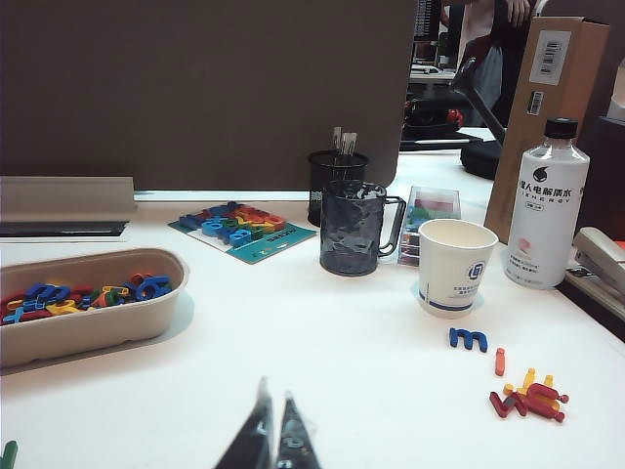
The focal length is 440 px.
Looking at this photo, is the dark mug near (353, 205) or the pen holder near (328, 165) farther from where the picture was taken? the pen holder
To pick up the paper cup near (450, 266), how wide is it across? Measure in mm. approximately 61 mm
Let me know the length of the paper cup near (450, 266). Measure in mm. approximately 101 mm
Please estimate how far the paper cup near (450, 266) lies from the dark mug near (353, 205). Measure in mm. approximately 126 mm
